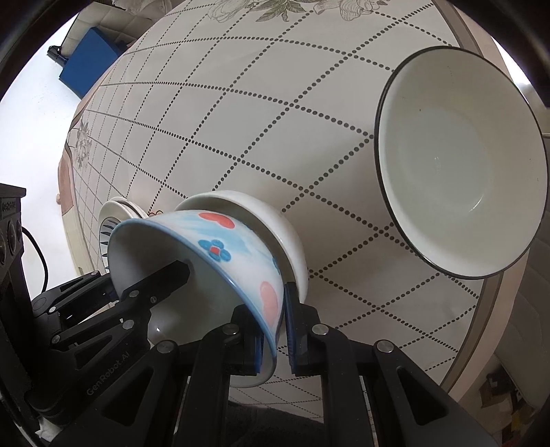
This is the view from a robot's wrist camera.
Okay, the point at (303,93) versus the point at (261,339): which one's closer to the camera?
The point at (261,339).
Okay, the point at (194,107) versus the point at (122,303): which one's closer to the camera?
The point at (122,303).
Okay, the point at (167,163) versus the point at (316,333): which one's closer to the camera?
The point at (316,333).
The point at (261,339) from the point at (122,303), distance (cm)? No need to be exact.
About 8 centimetres.
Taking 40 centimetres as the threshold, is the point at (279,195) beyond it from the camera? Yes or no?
No.
